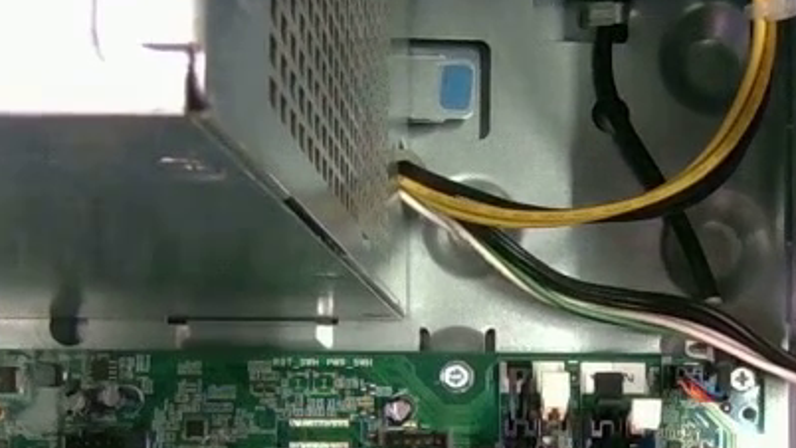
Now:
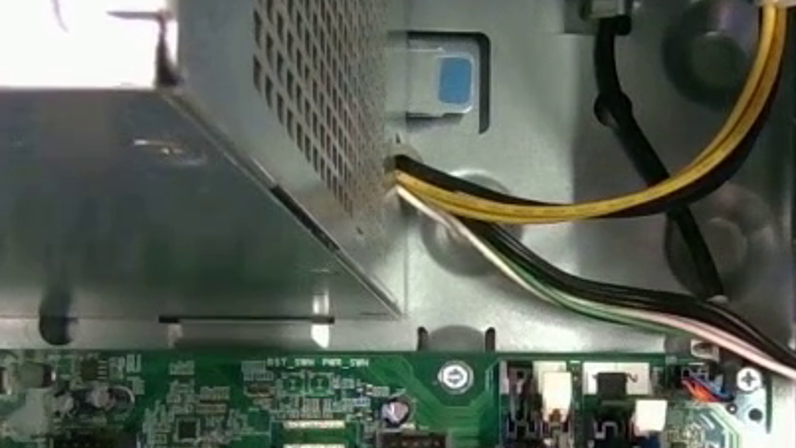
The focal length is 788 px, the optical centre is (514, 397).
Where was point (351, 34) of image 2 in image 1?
[357, 47]
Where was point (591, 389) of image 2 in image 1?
[588, 388]
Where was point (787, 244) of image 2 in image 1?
[780, 246]
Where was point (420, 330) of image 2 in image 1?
[422, 330]
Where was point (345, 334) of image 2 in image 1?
[348, 334]
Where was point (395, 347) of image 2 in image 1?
[397, 348]
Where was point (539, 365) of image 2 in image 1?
[538, 365]
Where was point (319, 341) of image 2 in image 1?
[323, 342]
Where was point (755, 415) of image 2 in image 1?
[749, 414]
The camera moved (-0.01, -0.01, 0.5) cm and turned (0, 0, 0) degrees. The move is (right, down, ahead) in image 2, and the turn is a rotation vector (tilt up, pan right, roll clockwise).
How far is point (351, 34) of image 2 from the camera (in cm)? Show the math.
Match in image 1: (357, 47)
Lens distortion: small
Without the rotation = (357, 47) rotated by (0, 0, 0) degrees = (357, 47)
Parallax in y = 47 − 34 = 13 px
Pixels from centre = 47 − 397 = -350 px
Depth = (focal length × move down − pixels from centre × move ahead) / parallax = (788 × (-0.01) − (-350) × 0.5) / 13 = (-7.88 − (-175)) / 13 = 167.12 / 13 = 12.9 cm
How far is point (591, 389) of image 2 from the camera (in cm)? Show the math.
Match in image 1: (588, 388)
Lens distortion: small
Without the rotation = (588, 388) rotated by (0, 0, 0) degrees = (588, 388)
Parallax in x = 588 − 591 = -3 px, too small to triangulate
Depth ≈ 19.1 cm
